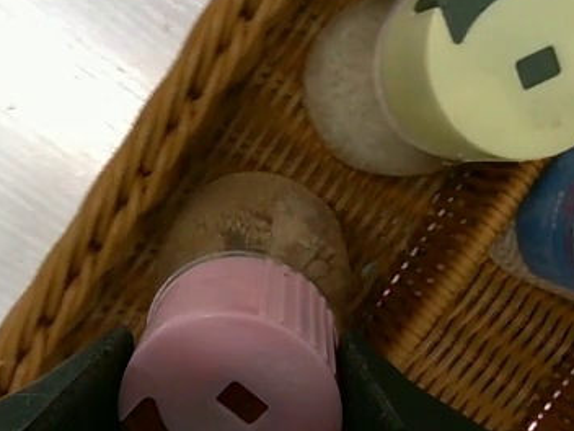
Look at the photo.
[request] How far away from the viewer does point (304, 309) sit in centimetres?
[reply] 13.2 cm
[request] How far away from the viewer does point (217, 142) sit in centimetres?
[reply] 23.7 cm
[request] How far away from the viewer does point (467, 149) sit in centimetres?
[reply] 14.6 cm
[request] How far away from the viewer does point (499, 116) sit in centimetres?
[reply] 14.0 cm
